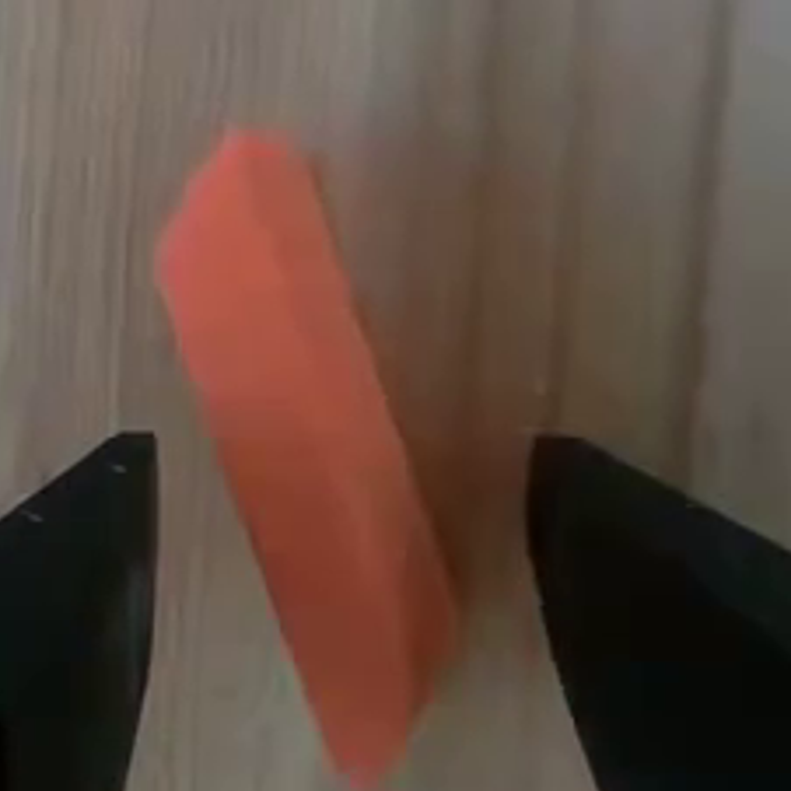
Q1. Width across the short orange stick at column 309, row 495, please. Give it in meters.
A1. 0.018 m

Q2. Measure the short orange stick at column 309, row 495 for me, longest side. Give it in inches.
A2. 2.3 in

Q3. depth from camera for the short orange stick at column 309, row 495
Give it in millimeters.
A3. 105 mm

